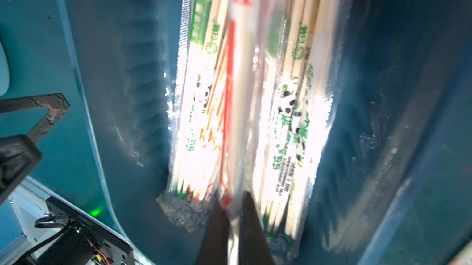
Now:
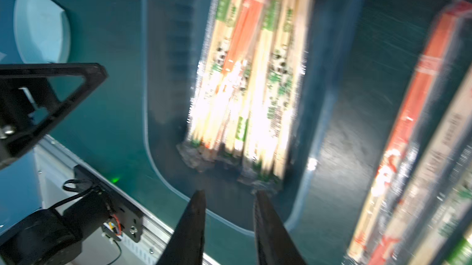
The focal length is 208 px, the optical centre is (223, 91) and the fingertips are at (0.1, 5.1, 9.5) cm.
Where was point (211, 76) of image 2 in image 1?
[191, 118]
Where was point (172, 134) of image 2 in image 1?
[152, 182]
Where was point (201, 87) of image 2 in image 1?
[179, 129]
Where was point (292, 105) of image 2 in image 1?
[310, 157]
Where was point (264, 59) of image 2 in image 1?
[265, 94]
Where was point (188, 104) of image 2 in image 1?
[166, 148]
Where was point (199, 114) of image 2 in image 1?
[180, 162]
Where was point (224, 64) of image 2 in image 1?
[207, 103]
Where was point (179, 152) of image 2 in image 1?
[161, 206]
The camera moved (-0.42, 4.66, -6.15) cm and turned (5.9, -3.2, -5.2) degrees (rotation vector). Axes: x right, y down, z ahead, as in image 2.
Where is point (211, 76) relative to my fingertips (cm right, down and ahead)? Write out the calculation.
In image 1: (191, 118)
Lens distortion: small
With the camera's turn undone = (191, 118) rotated by (-5.9, 3.2, 5.2) degrees = (199, 137)
Shift in y = 137 - 76 = 61 px
Pixels from centre = 137 - 91 = 46 px
Depth = (focal length × move down - pixels from centre × move ahead) / shift = (208 × 4.66 - 46 × (-6.15)) / 61 = (969.28 - (-282.9)) / 61 = 1252.18 / 61 = 20.5 cm
Right of the camera = (x - centre x) × depth / focal length = (211 - 223) × 20.5 / 208 = -1.2 cm
Down from the camera = (y - centre y) × depth / focal length = (76 - 91) × 20.5 / 208 = -1.5 cm
Offset = (right, down, depth) - fingertips = (-1.2, -1.5, 20.5) - (0.1, 5.1, 9.5) = (-1.3, -6.6, 11.0) cm
Between the fingers? no
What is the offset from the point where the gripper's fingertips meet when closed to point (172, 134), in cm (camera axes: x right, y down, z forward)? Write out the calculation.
In image 1: (152, 182)
Lens distortion: small
With the camera's turn undone = (152, 182) rotated by (-5.9, 3.2, 5.2) degrees = (152, 200)
Shift in y = 200 - 134 = 66 px
Pixels from centre = 200 - 91 = 109 px
Depth = (focal length × move down - pixels from centre × move ahead) / shift = (208 × 4.66 - 109 × (-6.15)) / 66 = (969.28 - (-670.35)) / 66 = 1639.63 / 66 = 24.8 cm
Right of the camera ≈ -6.1 cm
Down from the camera ≈ 4.8 cm
Offset = (right, down, depth) - fingertips = (-6.1, 4.8, 24.8) - (0.1, 5.1, 9.5) = (-6.2, -0.3, 15.3) cm
Between the fingers? no
